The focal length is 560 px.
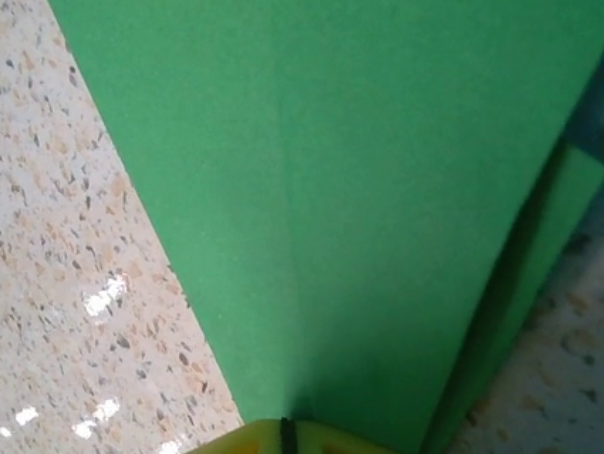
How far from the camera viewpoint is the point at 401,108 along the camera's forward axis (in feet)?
0.21

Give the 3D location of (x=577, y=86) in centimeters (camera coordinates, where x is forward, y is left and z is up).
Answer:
(5.2, -2.5, 1.3)

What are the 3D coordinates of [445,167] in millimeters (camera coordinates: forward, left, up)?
(62, -16, 6)

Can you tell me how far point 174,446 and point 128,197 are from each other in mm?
56

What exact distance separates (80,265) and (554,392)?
0.327ft

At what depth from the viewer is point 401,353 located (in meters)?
0.07

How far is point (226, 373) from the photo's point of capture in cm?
9.7

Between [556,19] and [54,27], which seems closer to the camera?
[556,19]

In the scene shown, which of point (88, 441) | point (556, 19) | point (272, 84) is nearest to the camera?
point (556, 19)

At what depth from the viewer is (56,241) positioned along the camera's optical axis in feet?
0.42

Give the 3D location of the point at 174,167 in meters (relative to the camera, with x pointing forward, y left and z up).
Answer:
(0.091, 0.021, 0.010)

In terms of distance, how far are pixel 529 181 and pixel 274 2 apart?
37 millimetres

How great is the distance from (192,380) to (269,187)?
49 mm

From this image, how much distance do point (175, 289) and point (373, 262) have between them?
1.84 inches

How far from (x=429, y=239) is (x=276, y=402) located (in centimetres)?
4.2

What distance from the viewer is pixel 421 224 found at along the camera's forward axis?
0.215ft

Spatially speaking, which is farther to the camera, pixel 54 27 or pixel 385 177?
pixel 54 27

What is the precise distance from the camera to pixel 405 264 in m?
0.07

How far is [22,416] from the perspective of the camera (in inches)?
6.87

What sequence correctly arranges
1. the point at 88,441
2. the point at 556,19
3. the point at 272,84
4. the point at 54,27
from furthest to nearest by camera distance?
the point at 88,441 > the point at 54,27 > the point at 272,84 > the point at 556,19

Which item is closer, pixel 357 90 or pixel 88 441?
pixel 357 90

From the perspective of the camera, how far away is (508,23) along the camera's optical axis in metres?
0.05

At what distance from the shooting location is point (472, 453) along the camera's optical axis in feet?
0.24
